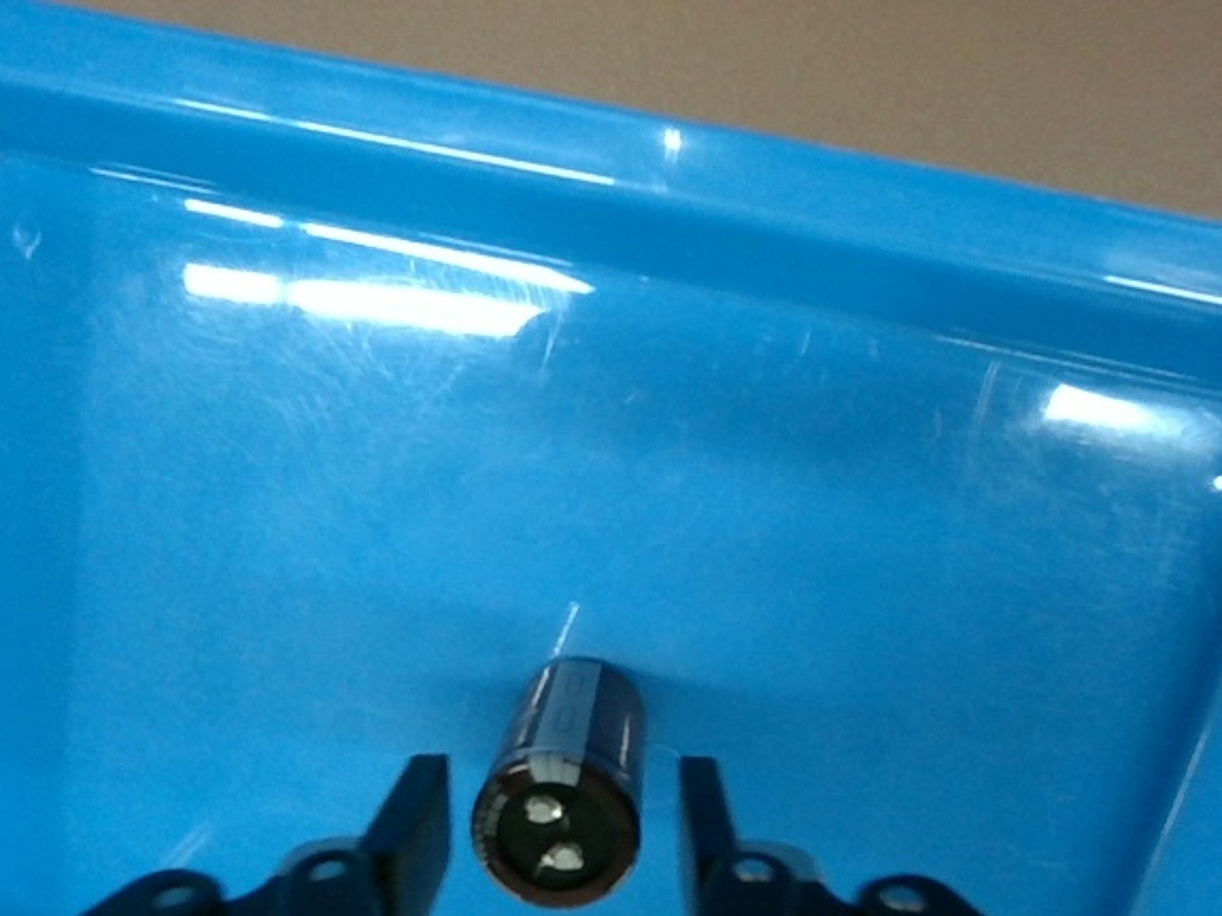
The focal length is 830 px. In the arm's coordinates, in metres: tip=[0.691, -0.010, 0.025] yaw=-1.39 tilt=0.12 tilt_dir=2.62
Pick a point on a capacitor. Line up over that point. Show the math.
Capacitor: at (566, 747)
Spot straight below the gripper: (560, 830)
Error right in the image ~ 0.005 m
Error up in the image ~ 0.026 m
Image right, in the arm's axes = (cos(yaw), sin(yaw)) = (cos(-1.39), sin(-1.39)) = (0.180, -0.984)
Image up, in the arm's axes = (-sin(yaw), cos(yaw)) = (0.984, 0.180)
Move = error right * image right + error up * image up = 0.005 * (0.180, -0.984) + 0.026 * (0.984, 0.180) = (0.026, 0.000) m
Target = tip + move = (0.691, -0.010) + (0.026, 0.000) = (0.717, -0.010) m
Length of the move = sqrt(0.026**2 + 0.000**2) = 0.026 m
Already lined up (within 0.02 m)? 0.026 >= 0.02, so no
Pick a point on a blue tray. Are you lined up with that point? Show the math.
Blue tray: at (883, 532)
Spot straight below the gripper: (560, 830)
Error right in the image ~ 0.067 m
Error up in the image ~ 0.055 m
Image right, in the arm's axes = (cos(yaw), sin(yaw)) = (cos(-1.39), sin(-1.39)) = (0.180, -0.984)
Image up, in the arm's axes = (-sin(yaw), cos(yaw)) = (0.984, 0.180)
Move = error right * image right + error up * image up = 0.067 * (0.180, -0.984) + 0.055 * (0.984, 0.180) = (0.066, -0.056) m
Target = tip + move = (0.691, -0.010) + (0.066, -0.056) = (0.757, -0.066) m
Length of the move = sqrt(0.066**2 + (-0.056)**2) = 0.087 m
Lined up (within 0.02 m)? 0.087 >= 0.02, so no
